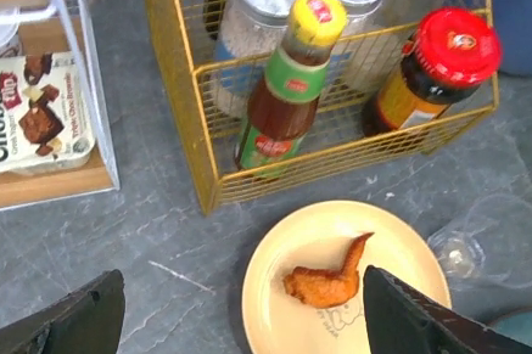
What lateral correction lines the TCP up with the bottle at x=284, y=99?
=> right by 27 mm
Which do the jaws come closer to, the Chobani yogurt or the red-lidded jar?
=> the red-lidded jar
What lateral offset do the fingertips have to make up to be aligned with the yellow plate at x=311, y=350?
=> right by 60 mm
fingertips to the bottle at x=284, y=99, forward component along the approach axis only?
=> 190 mm
